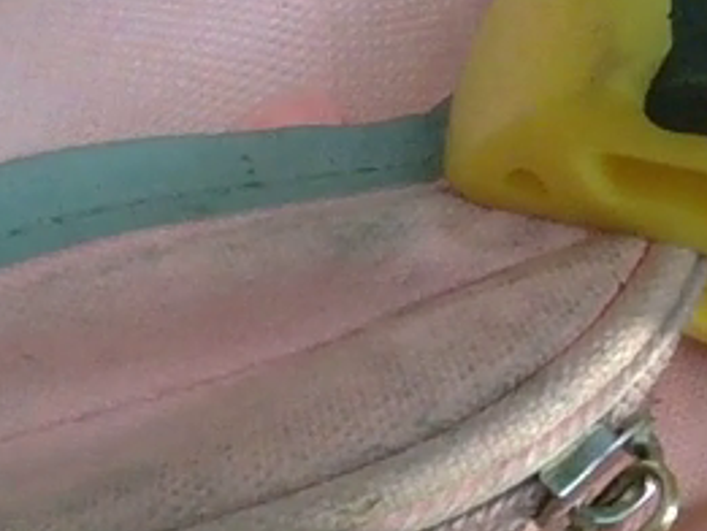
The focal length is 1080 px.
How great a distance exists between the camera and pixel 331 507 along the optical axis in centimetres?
8.6

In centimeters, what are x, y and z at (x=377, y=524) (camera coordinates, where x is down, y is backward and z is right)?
(2.1, -8.7, 0.2)

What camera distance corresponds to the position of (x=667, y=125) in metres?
0.075

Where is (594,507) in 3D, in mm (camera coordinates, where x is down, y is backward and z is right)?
(21, -92, 21)

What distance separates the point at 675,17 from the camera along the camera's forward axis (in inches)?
2.90

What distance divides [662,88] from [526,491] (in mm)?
37

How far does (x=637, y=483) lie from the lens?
3.67 inches

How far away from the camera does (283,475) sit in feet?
0.289

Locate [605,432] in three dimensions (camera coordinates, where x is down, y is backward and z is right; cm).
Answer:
(1.4, -9.0, 2.2)

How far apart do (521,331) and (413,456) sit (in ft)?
0.047

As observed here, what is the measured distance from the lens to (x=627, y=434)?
3.59 inches

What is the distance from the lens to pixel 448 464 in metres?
0.086

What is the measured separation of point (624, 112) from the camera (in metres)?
0.077

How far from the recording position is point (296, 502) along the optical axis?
87 millimetres
